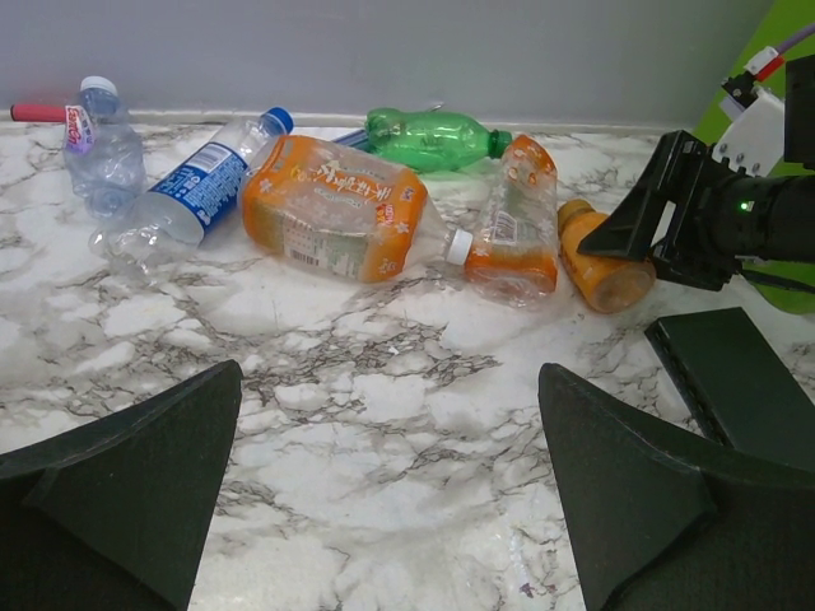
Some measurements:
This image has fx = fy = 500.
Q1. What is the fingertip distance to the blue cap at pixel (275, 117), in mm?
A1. The blue cap at pixel (275, 117) is 429 mm away.

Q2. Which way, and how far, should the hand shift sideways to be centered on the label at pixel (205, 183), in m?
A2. Close to 0.166 m left.

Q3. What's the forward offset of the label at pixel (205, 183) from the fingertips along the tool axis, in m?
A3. 0.269 m more.

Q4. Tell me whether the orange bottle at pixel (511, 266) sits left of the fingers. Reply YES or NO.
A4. NO

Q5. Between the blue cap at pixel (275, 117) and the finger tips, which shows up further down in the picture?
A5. In the picture, the finger tips appear further down.

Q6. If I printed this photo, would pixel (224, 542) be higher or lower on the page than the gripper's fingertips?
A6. Pixel (224, 542) is lower in the photo.

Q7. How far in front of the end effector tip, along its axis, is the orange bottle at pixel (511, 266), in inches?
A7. 9.3 in or so.

